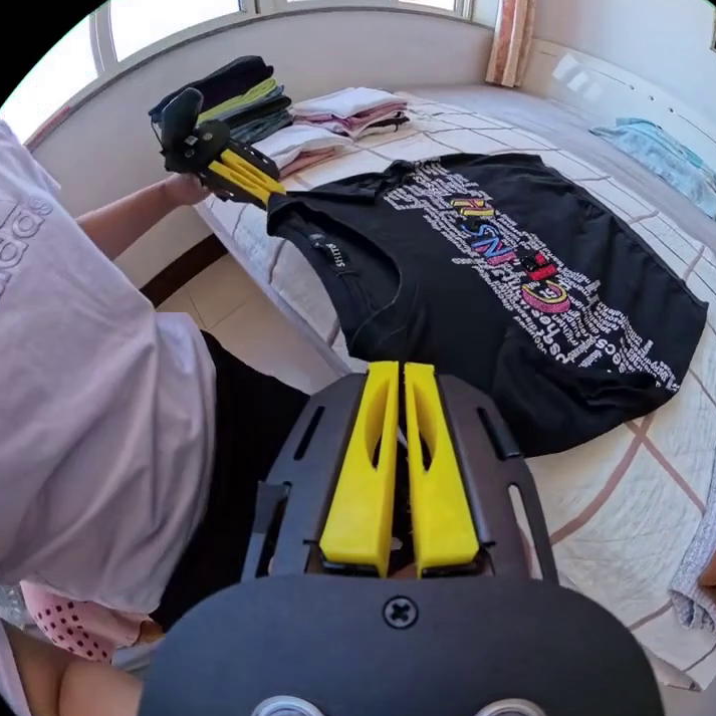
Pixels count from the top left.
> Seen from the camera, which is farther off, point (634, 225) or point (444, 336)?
That would be point (634, 225).
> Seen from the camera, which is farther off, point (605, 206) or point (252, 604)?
That would be point (605, 206).
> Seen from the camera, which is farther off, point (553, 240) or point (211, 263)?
That would be point (211, 263).
